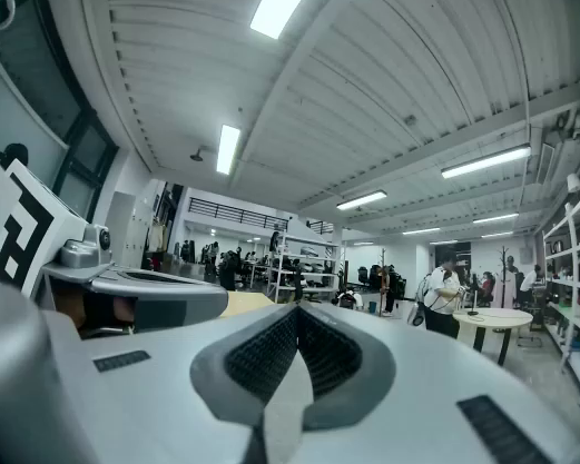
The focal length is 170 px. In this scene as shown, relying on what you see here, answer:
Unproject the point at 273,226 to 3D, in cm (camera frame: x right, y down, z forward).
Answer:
(-63.6, -20.6, 638.6)

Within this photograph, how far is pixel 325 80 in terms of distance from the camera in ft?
3.87

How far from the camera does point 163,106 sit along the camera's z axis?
152.1cm

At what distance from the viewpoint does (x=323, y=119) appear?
5.462 feet

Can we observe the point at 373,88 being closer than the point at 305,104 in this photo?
Yes

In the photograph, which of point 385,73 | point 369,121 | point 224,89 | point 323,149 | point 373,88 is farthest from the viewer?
point 323,149

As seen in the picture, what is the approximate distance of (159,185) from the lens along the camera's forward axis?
3740mm

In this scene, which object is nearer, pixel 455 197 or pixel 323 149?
pixel 323 149

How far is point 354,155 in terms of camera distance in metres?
2.20

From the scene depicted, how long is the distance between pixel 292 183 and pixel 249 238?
3776mm

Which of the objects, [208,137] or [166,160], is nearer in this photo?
[208,137]

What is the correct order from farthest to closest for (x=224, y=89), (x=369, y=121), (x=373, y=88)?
1. (x=369, y=121)
2. (x=224, y=89)
3. (x=373, y=88)

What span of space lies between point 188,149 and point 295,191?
2338mm

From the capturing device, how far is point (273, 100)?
128.6 centimetres

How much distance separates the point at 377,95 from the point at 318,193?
2.50m

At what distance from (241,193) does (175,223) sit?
4026 millimetres

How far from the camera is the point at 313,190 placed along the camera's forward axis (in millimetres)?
3591

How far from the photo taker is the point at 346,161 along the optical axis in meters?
2.39

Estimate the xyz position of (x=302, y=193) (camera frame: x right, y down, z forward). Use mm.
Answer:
(277, -889, 3779)

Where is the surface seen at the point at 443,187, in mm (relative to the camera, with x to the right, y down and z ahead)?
(2918, -804, 2445)

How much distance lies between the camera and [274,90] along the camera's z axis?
1173 millimetres

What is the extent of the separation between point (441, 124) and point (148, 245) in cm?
539.5

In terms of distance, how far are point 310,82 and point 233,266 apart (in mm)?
2548
